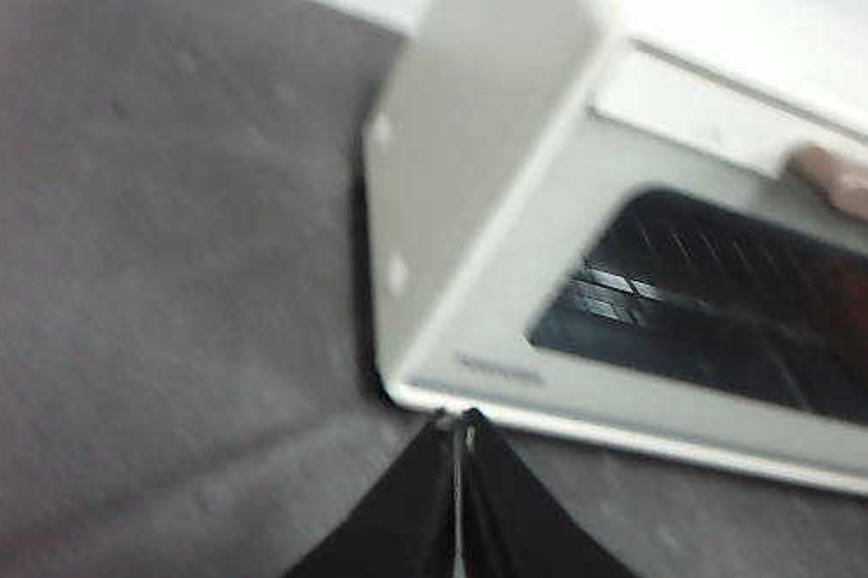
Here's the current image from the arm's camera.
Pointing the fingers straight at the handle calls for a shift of 12.4 centimetres to the right and 0.2 centimetres up.
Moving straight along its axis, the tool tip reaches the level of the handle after 12.5 centimetres.
